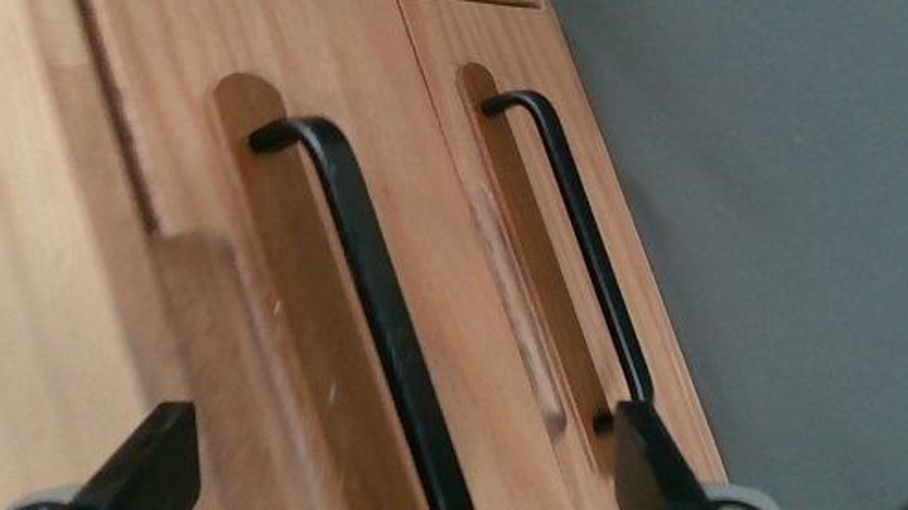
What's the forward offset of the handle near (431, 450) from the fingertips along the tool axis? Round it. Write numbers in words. three centimetres
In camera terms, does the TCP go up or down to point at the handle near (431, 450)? down
